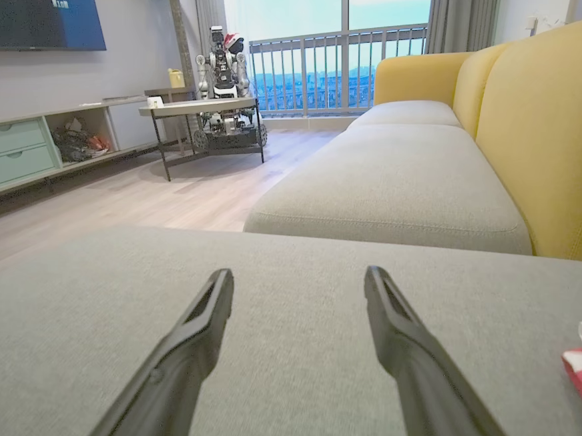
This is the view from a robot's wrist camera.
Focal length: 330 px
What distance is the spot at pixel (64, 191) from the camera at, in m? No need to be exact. About 2.3 meters from the camera.
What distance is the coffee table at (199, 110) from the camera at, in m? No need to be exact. About 2.1 meters from the camera.
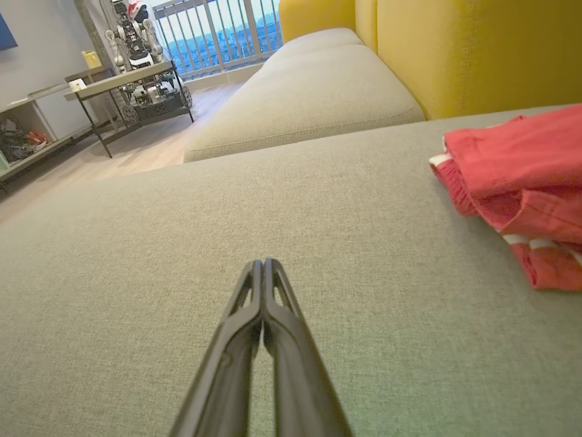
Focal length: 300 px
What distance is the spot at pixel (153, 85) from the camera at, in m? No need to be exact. About 2.9 meters from the camera.
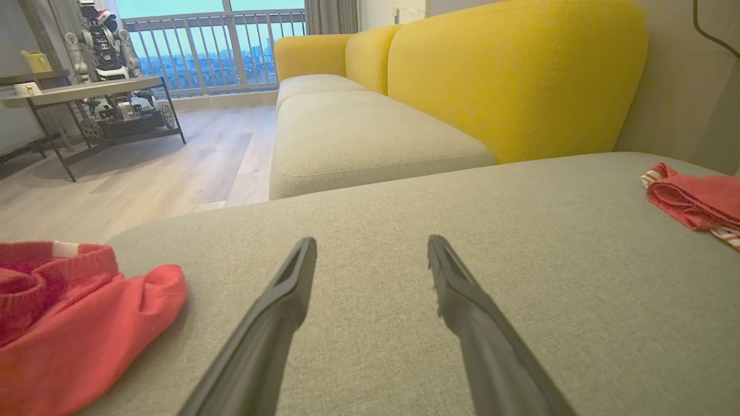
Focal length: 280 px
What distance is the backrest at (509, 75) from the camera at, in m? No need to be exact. About 0.7 meters from the camera.
